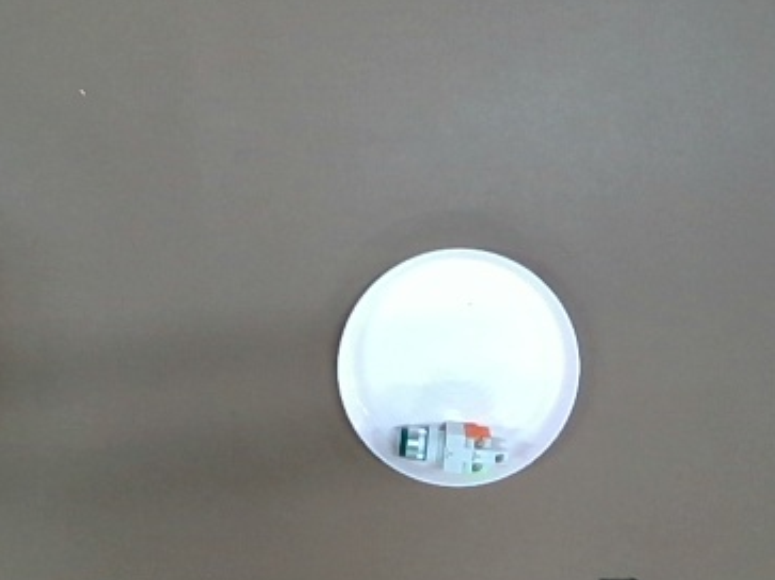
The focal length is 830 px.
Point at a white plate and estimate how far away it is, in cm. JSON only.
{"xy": [460, 337], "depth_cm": 64.3}
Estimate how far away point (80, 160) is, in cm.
63.2
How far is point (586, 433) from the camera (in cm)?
65.3
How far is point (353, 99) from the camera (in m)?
0.625
